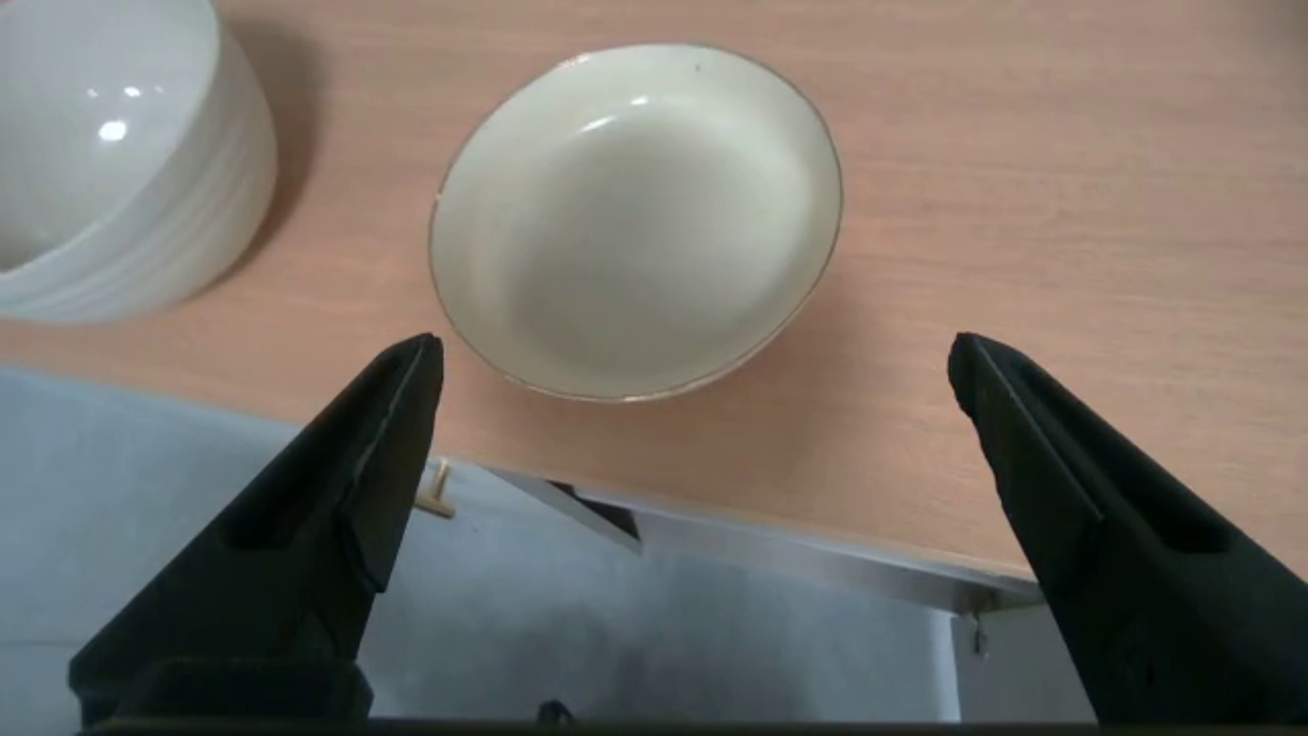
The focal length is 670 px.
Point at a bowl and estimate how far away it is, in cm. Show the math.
Pixel: (638, 211)
Edge pixels: (432, 222), (838, 222)
Size in the image = 838 − 432 = 406 px
Real size ≈ 13.7 cm
Depth = focal length × real size ÷ size in the image = 670 × 13.7 ÷ 406 = 22.6 cm
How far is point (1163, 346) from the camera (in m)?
0.184
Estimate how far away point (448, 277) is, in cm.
22.4
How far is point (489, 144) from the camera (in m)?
0.241
